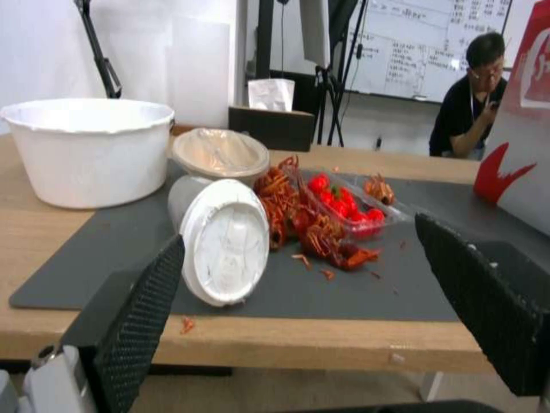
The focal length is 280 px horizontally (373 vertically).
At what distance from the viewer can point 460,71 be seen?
2658 millimetres

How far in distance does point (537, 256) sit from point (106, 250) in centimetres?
58.7

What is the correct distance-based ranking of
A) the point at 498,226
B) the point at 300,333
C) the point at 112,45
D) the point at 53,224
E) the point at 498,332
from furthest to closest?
the point at 112,45
the point at 498,226
the point at 53,224
the point at 300,333
the point at 498,332

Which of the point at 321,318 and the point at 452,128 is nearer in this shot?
the point at 321,318

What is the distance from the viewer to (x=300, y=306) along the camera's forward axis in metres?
0.27

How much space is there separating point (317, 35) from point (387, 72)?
156.7 cm

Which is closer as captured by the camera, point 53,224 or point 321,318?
point 321,318

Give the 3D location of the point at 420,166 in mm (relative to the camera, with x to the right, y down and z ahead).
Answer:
(408, -88, 775)

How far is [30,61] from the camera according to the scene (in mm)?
739

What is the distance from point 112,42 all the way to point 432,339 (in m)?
0.88

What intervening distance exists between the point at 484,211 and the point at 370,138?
268.4cm

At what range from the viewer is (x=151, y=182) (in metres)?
0.44

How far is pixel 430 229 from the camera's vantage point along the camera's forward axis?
0.11m

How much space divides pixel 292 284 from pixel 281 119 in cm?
50.4

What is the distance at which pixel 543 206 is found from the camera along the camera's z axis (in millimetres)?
477

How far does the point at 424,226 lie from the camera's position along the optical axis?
11.0 cm

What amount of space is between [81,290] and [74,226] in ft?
0.41

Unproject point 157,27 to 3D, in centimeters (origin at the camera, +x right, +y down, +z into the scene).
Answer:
(-31.3, -36.6, 74.5)

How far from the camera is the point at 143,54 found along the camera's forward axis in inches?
30.02

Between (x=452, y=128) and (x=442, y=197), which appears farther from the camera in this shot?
(x=452, y=128)

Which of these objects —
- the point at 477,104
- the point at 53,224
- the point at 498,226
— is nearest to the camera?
the point at 53,224

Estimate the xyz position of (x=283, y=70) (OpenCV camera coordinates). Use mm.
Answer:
(89, -1011, 2713)

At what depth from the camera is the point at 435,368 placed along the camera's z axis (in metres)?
0.24
